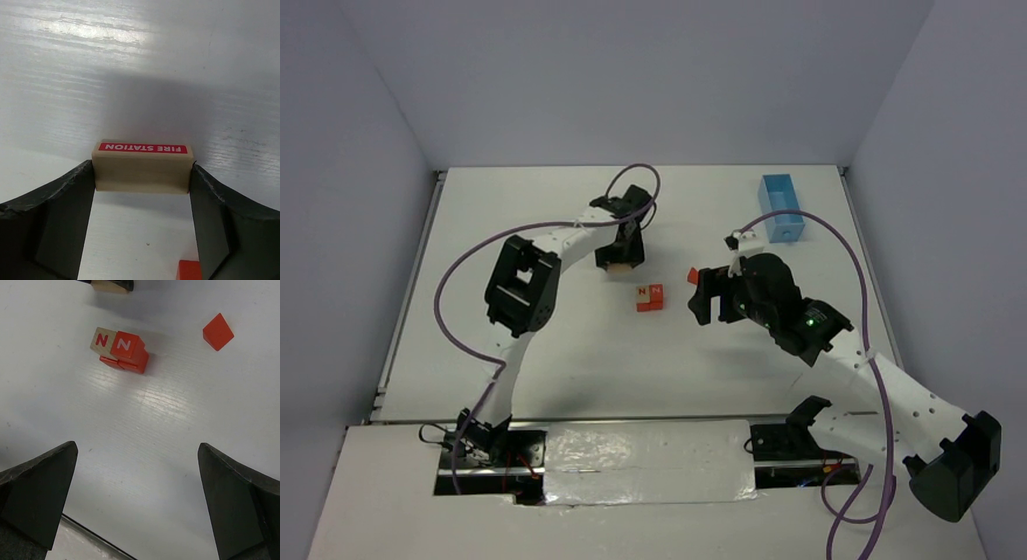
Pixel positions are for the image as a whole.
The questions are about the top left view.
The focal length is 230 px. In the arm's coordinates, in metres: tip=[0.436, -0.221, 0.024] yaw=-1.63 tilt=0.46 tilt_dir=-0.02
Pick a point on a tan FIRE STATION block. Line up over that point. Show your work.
Tan FIRE STATION block: at (141, 168)
Where the gripper would land: (142, 167)
Offset right in the image ≈ 0.001 m
Offset up in the image ≈ 0.008 m
Image right, in the arm's axes = (cos(yaw), sin(yaw)) = (cos(-1.63), sin(-1.63)) = (-0.059, -0.998)
Image up, in the arm's axes = (-sin(yaw), cos(yaw)) = (0.998, -0.059)
Move = offset right × image right + offset up × image up = 0.001 × (-0.059, -0.998) + 0.008 × (0.998, -0.059) = (0.008, -0.001) m
New position = tip + move = (0.436, -0.221) + (0.008, -0.001) = (0.444, -0.222) m
Length of the move = √(0.008² + (-0.001)²) = 0.008 m
Lined up before the move (within 0.02 m)? 0.008 < 0.02, so yes
